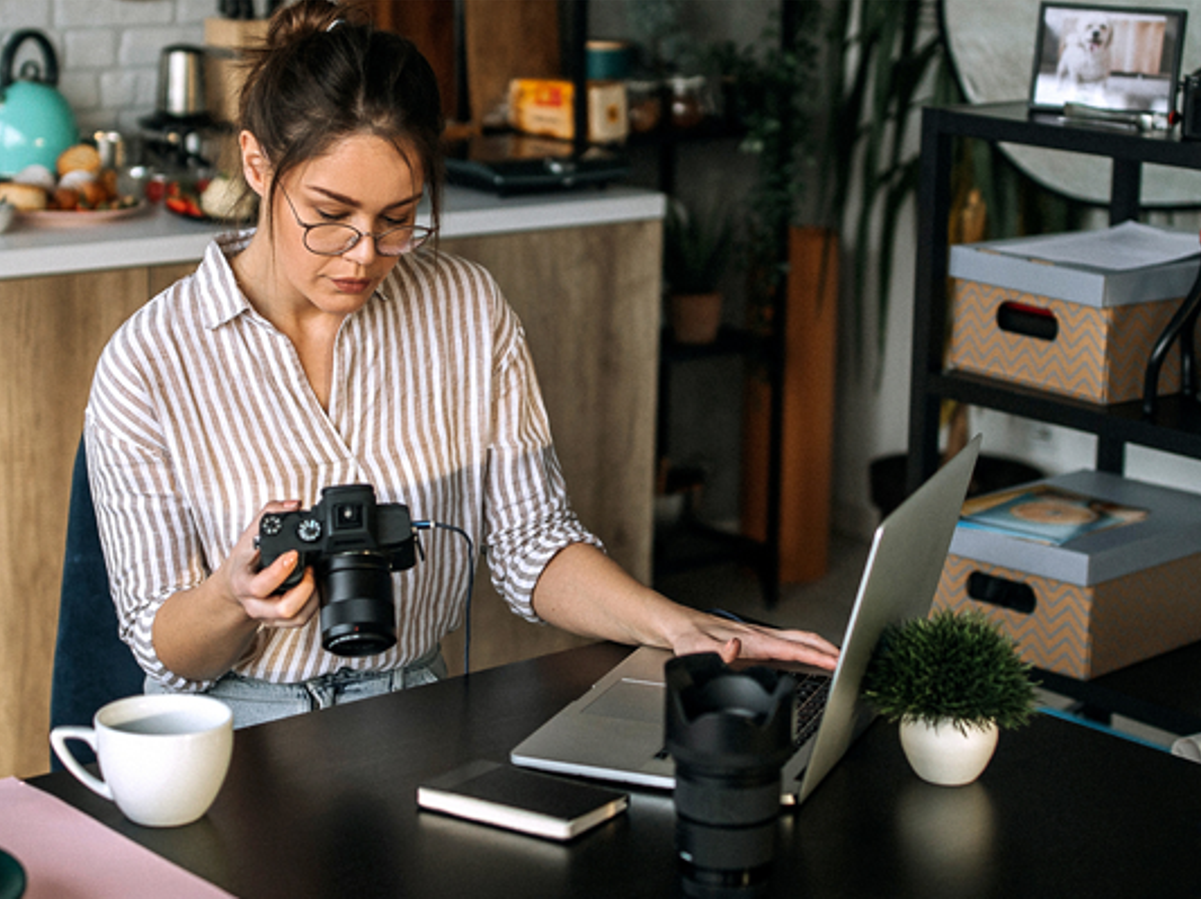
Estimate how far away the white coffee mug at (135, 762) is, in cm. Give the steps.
Edge pixels: (50, 748), (232, 748)
True span: about 12.8 cm
Apparent span = 232 - 50 = 182 px
Focal length: about 2080 px
Depth = focal length * true span / apparent span = 2080 * 12.8 / 182 = 146.3 cm
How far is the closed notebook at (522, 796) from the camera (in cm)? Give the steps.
Edge pixels: (429, 780), (609, 822)
True span: about 13.4 cm
Apparent span = sqrt((609 - 429)^2 + (822 - 780)^2) = 185 px
Depth = focal length * true span / apparent span = 2080 * 13.4 / 185 = 150.7 cm
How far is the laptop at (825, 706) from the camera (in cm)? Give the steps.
Edge pixels: (509, 757), (975, 464)
True span: about 41.9 cm
Apparent span = sqrt((975 - 509)^2 + (757 - 464)^2) = 550 px
Depth = focal length * true span / apparent span = 2080 * 41.9 / 550 = 158.5 cm
